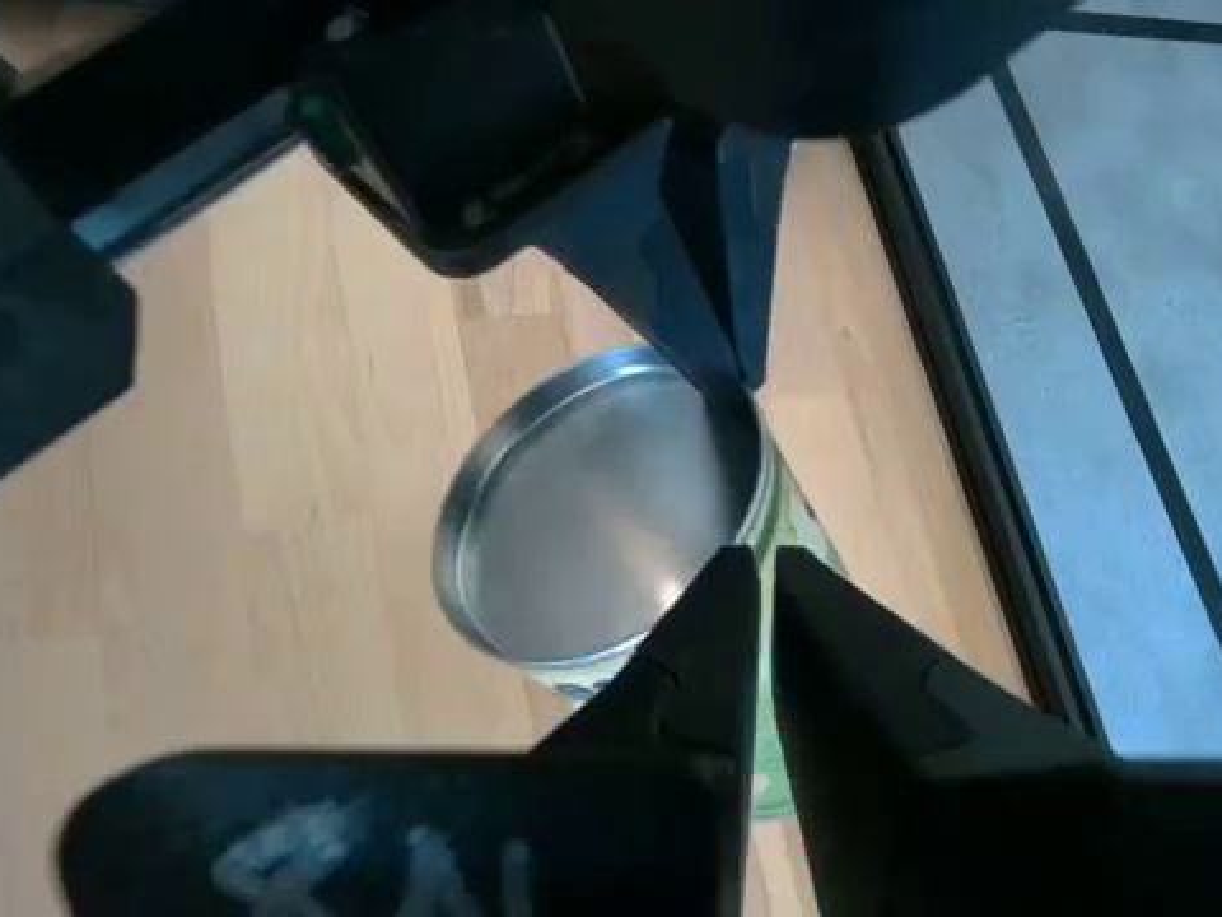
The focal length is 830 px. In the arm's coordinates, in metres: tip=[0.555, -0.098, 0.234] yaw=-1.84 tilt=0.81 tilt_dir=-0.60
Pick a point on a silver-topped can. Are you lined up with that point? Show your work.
Silver-topped can: pixel (627, 475)
Where the gripper would land if lowered straight down: (501, 726)
Offset right in the picture ~ -0.004 m
Offset up in the picture ~ 0.033 m
Picture right, in the arm's axes = (cos(yaw), sin(yaw)) = (cos(-1.84), sin(-1.84)) = (-0.266, -0.964)
Picture up, in the arm's axes = (-sin(yaw), cos(yaw)) = (0.964, -0.266)
Move = offset right * picture right + offset up * picture up = -0.004 * (-0.266, -0.964) + 0.033 * (0.964, -0.266) = (0.033, -0.005) m
New position = tip + move = (0.555, -0.098) + (0.033, -0.005) = (0.588, -0.103) m
Distance to move = sqrt(0.033**2 + (-0.005)**2) = 0.033 m
Lined up (within 0.02 m)? 0.033 >= 0.02, so no
